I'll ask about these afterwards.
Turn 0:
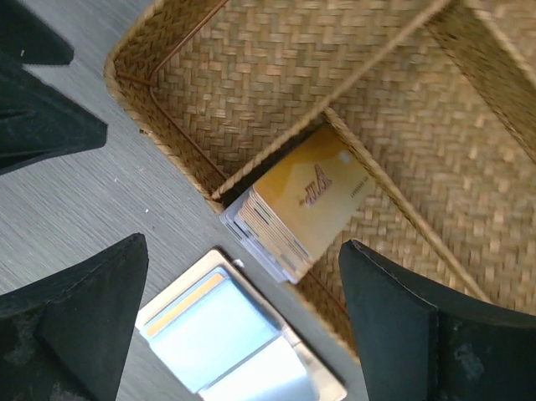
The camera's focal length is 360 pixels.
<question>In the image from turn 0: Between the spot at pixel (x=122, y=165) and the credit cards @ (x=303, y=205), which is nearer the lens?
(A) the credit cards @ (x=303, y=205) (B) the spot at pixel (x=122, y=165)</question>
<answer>A</answer>
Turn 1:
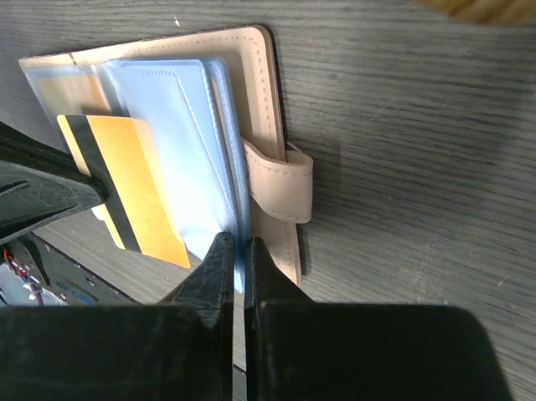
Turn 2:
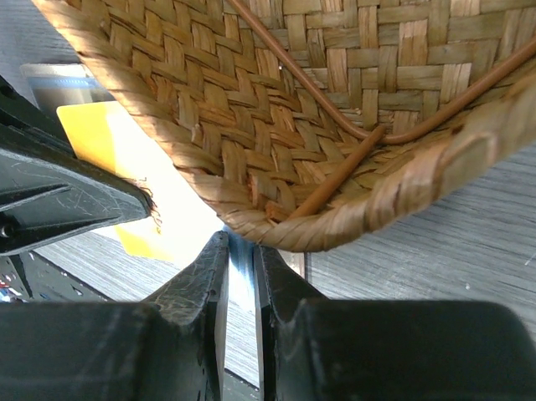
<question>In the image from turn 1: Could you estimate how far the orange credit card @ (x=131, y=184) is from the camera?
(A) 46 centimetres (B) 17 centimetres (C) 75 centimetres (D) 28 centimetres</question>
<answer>B</answer>
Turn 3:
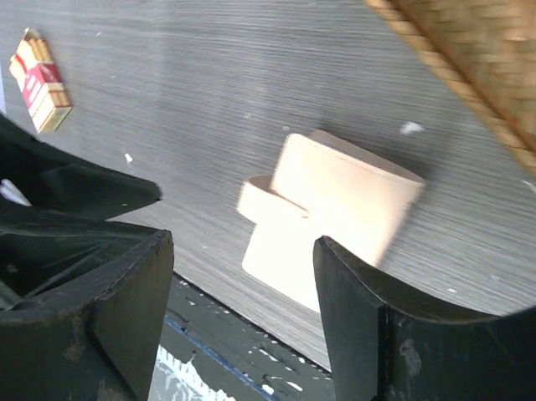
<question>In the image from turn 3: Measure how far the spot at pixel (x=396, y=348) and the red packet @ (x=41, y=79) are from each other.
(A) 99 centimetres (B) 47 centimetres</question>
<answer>B</answer>
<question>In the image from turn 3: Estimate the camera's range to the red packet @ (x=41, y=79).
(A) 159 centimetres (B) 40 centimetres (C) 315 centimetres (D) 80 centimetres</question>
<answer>B</answer>
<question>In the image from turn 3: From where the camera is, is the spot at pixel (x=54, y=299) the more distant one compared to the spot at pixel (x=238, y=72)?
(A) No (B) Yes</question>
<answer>A</answer>
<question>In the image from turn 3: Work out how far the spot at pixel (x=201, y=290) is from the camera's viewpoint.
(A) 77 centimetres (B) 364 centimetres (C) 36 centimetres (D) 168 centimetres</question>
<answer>C</answer>
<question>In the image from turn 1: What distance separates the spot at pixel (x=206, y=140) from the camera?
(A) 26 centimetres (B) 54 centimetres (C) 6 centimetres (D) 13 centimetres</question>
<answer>D</answer>
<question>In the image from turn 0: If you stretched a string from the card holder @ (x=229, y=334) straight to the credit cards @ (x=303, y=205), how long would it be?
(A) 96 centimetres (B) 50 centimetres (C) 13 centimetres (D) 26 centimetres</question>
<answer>C</answer>
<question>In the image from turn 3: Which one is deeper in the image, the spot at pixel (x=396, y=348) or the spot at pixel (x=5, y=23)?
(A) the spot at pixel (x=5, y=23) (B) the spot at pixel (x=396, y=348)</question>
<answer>A</answer>
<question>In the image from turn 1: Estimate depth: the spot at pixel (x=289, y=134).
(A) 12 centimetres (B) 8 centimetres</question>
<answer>A</answer>
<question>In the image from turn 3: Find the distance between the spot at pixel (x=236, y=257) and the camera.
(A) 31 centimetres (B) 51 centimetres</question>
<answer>A</answer>
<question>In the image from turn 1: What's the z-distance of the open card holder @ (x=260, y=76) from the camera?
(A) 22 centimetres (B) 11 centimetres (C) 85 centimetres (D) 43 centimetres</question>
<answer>B</answer>
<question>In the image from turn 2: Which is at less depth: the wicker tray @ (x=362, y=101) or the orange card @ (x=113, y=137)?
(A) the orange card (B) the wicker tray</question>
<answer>B</answer>
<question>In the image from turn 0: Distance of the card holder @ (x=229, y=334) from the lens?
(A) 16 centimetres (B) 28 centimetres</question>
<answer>B</answer>
